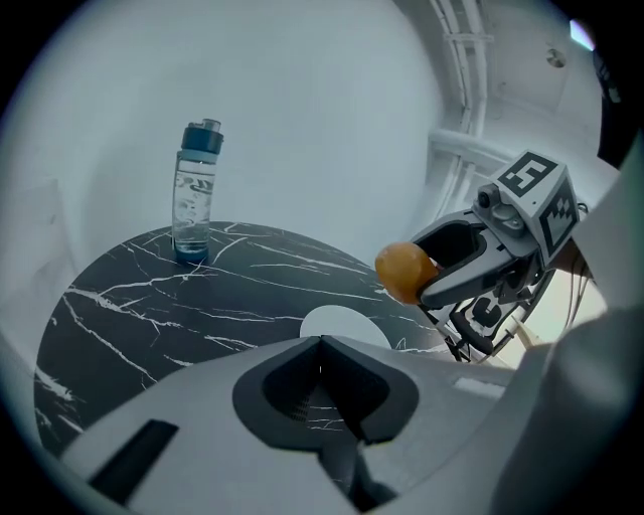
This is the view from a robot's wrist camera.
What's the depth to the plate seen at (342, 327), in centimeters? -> roughly 23.7 cm
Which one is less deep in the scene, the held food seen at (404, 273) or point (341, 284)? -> the held food seen at (404, 273)
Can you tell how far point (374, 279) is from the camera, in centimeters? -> roughly 49.4 cm
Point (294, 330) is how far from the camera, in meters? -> roughly 0.213 m
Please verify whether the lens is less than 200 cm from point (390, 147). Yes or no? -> yes
